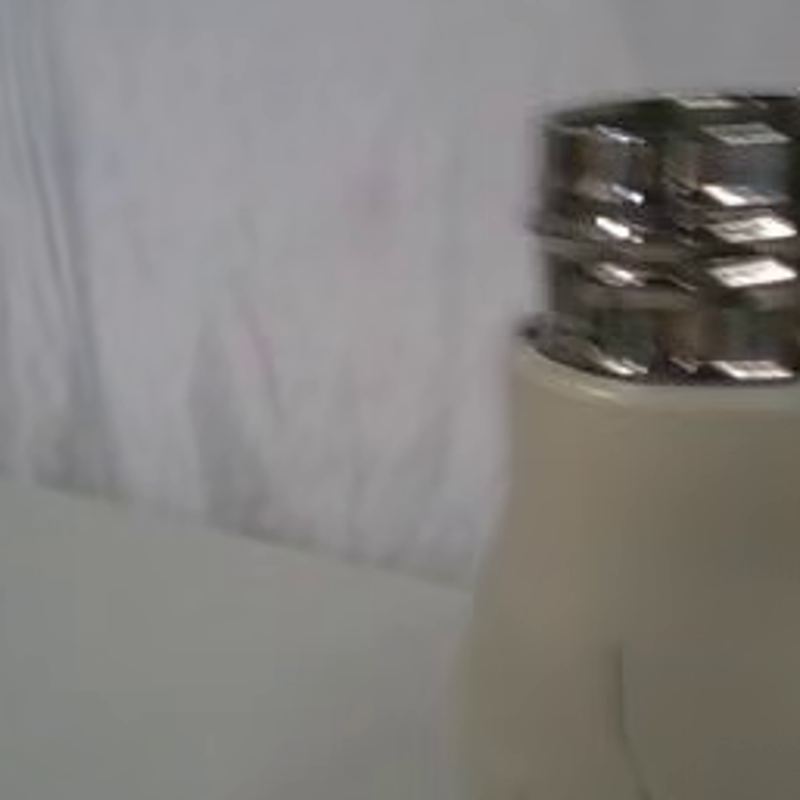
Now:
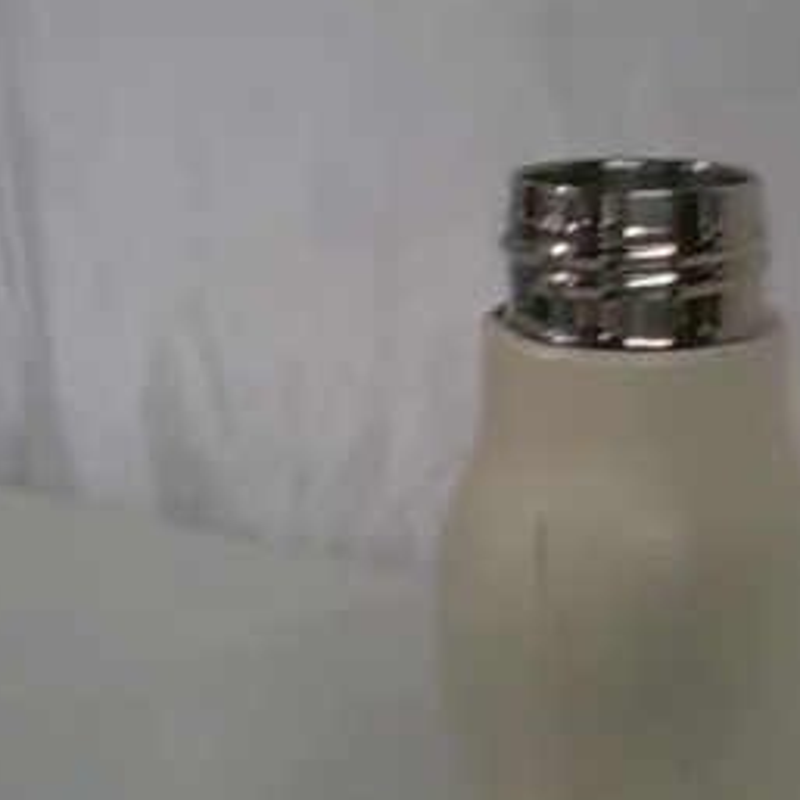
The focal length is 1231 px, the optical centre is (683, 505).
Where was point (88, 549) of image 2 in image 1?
[126, 556]
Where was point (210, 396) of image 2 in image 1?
[259, 388]
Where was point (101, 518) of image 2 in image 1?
[142, 521]
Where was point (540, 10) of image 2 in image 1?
out of view
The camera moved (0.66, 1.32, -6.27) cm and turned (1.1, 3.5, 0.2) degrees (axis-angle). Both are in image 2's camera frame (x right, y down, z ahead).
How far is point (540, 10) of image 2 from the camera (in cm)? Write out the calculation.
In image 1: out of view, so can't triangulate
Depth ≈ 52.5 cm
